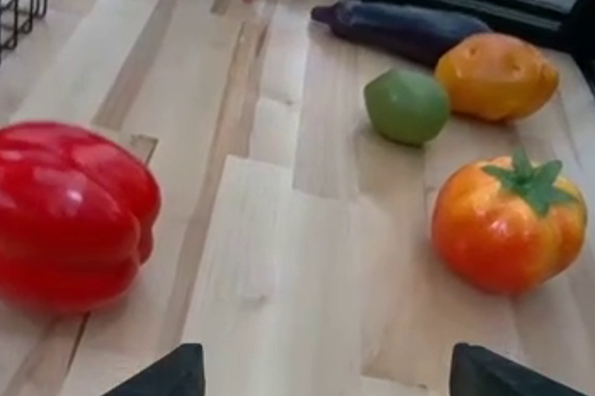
Sorting detections by x descending, would the orange tomato at pixel [509, 221] come before or after an object sitting exactly at the image centre?

before

Is the red pepper at pixel [50, 214] less or more of a hazard to an arm working on the left side of the view than to one on the right?

more

To shove the red pepper at pixel [50, 214] toward the middle of the image, which side of it do you press on, right or left?

left

